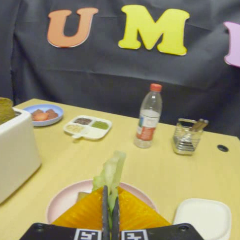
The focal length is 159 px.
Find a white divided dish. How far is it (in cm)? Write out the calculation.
Position in the image: (88, 127)
Edge pixels: (64, 126), (110, 128)
Span in pixels = √((110 − 64)² + (128 − 126)²) = 46 px
True span ≈ 16.7 cm
Distance = focal length × true span ÷ span in pixels = 159 × 16.7 ÷ 46 = 57.7 cm
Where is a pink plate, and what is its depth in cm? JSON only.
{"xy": [63, 198], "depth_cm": 26.1}
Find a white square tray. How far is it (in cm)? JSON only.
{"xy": [204, 218], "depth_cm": 23.3}
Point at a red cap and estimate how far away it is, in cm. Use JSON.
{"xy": [155, 88], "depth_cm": 44.1}
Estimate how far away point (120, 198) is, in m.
0.12
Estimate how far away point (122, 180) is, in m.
0.36
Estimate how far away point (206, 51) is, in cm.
65.8
